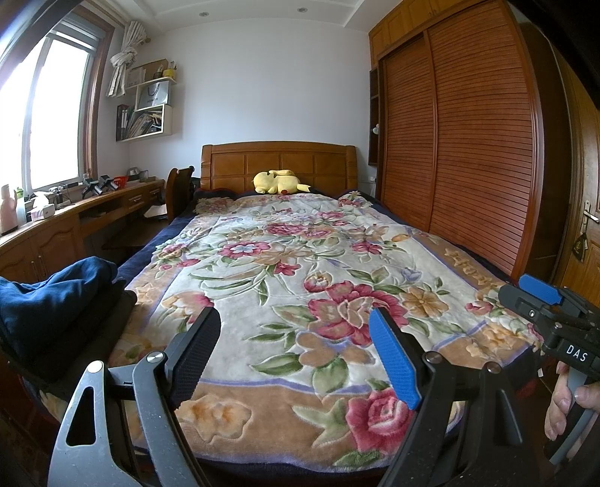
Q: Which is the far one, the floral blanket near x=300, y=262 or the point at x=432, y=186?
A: the point at x=432, y=186
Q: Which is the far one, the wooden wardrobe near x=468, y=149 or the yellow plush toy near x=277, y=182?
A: the yellow plush toy
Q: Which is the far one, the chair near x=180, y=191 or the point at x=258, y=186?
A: the point at x=258, y=186
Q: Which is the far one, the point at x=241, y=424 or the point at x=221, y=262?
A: the point at x=221, y=262
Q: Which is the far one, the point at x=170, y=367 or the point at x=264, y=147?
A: the point at x=264, y=147
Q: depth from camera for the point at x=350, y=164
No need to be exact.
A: approx. 204 cm
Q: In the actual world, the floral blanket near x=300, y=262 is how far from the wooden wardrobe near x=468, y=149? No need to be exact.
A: approx. 95 cm
